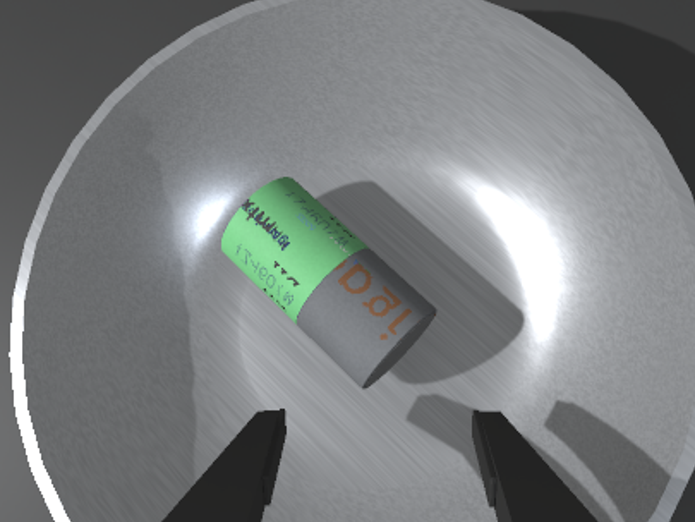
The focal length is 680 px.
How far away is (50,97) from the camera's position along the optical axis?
21.2 cm

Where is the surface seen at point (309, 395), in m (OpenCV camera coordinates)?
(-0.010, 0.035, 0.177)

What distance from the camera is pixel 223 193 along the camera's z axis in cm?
18.5

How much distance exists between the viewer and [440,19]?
0.16 m

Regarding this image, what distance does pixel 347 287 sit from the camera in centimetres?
15.4

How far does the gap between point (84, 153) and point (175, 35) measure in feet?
0.20

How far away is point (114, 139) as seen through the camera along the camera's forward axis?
168mm

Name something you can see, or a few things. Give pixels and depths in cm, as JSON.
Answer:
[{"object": "battery", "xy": [326, 280], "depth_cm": 15.4}, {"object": "bowl", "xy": [452, 203], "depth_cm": 17.9}]

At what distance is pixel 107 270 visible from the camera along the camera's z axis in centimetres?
17.4

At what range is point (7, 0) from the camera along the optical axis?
0.728 feet

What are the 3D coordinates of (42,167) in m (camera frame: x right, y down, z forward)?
(-0.093, -0.028, 0.208)

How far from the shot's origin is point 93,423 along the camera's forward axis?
16.3 centimetres
